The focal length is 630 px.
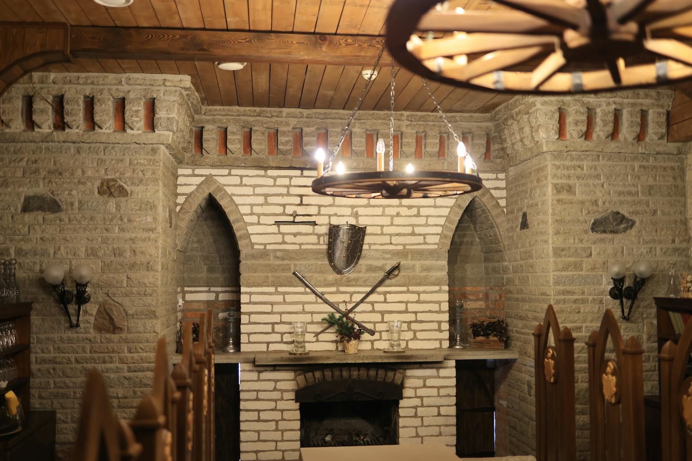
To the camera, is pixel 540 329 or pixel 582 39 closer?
pixel 582 39

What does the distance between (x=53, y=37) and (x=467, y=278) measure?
392 cm

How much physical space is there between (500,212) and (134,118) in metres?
3.11

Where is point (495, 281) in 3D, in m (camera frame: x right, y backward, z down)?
(1.36, -5.71, 0.47)

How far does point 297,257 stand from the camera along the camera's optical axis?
17.4ft

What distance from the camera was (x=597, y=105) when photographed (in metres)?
4.78

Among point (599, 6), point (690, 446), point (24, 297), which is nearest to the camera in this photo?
point (599, 6)

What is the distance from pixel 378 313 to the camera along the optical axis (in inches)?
211

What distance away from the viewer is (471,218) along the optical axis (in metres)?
5.80

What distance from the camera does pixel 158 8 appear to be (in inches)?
135

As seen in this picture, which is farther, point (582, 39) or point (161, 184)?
point (161, 184)

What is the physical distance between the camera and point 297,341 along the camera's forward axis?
16.8 ft

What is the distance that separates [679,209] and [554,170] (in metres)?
1.06

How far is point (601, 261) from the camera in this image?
474cm

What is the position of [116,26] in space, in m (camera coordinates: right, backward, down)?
(-1.35, -3.71, -1.21)

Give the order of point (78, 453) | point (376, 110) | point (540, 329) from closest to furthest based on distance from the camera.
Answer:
point (78, 453)
point (540, 329)
point (376, 110)

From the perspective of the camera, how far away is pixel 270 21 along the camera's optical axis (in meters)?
3.65

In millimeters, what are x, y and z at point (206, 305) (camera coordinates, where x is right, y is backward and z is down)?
(-1244, -5591, 673)

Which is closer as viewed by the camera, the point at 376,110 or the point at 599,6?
the point at 599,6

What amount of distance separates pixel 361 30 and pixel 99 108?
2.02 m

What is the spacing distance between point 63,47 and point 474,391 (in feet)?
14.4

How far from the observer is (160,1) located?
3.33m

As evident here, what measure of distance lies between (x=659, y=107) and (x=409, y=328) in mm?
2639
